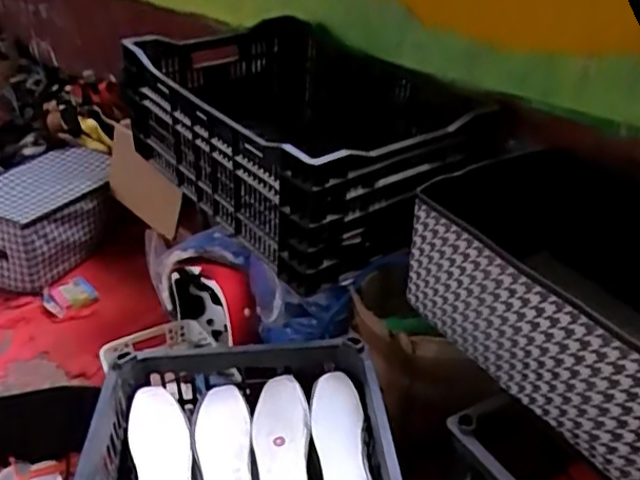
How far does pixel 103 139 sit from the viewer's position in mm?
1810

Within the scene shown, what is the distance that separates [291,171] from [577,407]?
45.2 centimetres

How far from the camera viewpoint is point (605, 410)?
25.35 inches

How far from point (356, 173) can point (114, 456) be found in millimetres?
484

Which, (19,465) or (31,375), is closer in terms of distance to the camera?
(19,465)

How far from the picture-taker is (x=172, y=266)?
1259 millimetres

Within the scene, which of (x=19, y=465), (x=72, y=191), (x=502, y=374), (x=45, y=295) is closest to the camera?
(x=502, y=374)

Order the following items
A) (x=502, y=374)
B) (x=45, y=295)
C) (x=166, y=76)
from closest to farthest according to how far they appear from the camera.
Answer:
(x=502, y=374)
(x=166, y=76)
(x=45, y=295)

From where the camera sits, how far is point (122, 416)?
846mm

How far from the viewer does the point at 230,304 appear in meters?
1.204

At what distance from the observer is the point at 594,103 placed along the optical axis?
0.942 m

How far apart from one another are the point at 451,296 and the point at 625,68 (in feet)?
1.381

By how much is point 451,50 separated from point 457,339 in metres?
0.546

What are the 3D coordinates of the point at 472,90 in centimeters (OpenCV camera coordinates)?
(28.6, -28.1, 121.0)

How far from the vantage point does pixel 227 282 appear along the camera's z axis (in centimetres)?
120.8

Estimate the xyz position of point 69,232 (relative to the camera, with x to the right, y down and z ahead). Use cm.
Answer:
(-62.0, -1.9, 159.7)

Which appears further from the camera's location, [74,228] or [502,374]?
[74,228]

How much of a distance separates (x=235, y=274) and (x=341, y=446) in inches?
19.38

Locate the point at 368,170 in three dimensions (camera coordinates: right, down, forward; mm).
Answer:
(69, -99, 916)

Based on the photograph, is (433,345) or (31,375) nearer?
(433,345)

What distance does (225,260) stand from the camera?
1.240 meters

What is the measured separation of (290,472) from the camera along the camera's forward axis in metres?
0.773

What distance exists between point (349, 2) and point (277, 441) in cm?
66.6
